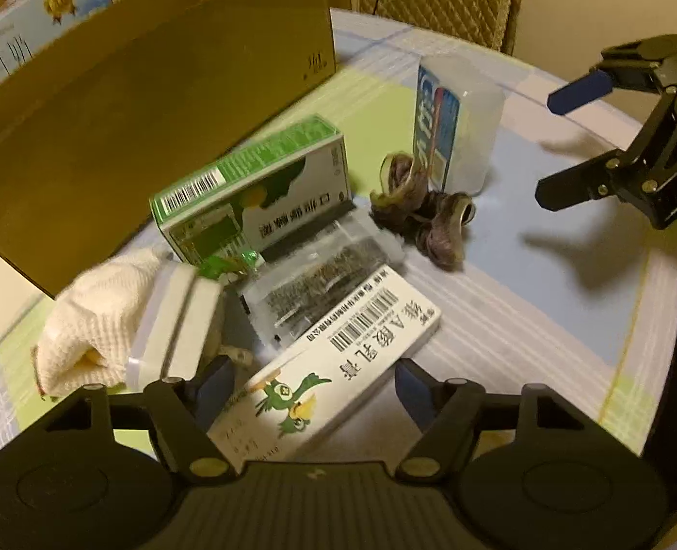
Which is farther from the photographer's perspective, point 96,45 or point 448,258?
point 96,45

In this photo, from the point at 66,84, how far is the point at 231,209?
0.411ft

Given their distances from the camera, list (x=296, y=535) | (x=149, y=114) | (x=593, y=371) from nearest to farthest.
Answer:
(x=296, y=535) < (x=593, y=371) < (x=149, y=114)

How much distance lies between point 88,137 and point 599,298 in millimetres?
331

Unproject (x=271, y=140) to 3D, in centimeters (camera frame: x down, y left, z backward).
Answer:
(-7.9, 3.8, -19.8)

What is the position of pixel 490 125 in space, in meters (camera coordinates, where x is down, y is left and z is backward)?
(-0.085, -0.088, -0.182)

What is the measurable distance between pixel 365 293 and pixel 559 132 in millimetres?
257

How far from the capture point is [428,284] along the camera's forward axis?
20.4 cm

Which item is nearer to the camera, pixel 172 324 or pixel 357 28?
pixel 172 324

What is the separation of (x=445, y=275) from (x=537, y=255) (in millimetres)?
66

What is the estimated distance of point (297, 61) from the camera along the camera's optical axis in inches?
11.02

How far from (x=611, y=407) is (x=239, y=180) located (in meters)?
0.246

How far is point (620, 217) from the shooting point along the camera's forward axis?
218mm

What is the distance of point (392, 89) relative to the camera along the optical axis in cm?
31.4

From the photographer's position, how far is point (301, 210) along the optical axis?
0.220 metres

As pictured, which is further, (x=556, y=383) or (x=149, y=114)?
(x=149, y=114)

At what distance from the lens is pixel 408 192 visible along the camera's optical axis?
17.4 cm

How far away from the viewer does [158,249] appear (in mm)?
222

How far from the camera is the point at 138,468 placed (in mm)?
53

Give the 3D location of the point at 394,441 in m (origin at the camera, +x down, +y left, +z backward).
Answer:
(0.080, -0.028, -0.161)

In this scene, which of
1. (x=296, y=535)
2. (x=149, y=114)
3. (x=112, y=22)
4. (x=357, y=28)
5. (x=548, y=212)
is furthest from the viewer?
(x=357, y=28)

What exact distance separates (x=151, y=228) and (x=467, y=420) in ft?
0.816

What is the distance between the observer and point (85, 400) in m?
0.074
